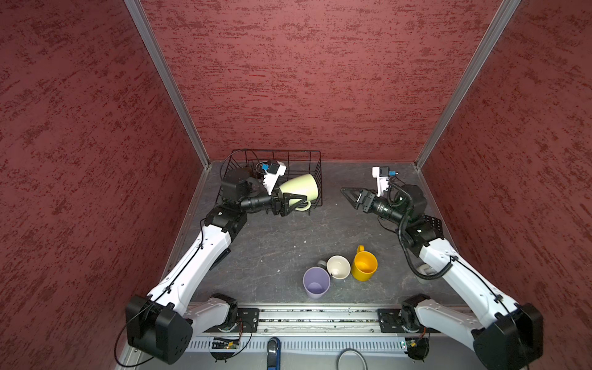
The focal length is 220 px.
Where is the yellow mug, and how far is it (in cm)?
(364, 265), 86.4 cm
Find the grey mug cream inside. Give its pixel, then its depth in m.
(339, 266), 0.859 m
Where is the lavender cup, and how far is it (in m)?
(316, 281), 0.831 m
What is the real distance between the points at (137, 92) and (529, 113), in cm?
125.1
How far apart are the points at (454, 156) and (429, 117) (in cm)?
21.7
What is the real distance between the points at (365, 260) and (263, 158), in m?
0.749
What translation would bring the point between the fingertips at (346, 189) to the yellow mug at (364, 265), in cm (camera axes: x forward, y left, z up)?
14.1, -9.7, -29.6
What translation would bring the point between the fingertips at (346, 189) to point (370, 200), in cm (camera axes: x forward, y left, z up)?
-8.8, -5.1, -3.0
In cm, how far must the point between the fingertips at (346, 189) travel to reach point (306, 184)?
14.7
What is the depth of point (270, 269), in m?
0.866
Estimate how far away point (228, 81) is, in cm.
92.1
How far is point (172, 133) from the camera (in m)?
0.966
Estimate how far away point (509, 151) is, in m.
0.738
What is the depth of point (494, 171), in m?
0.793
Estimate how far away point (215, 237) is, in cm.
50.3
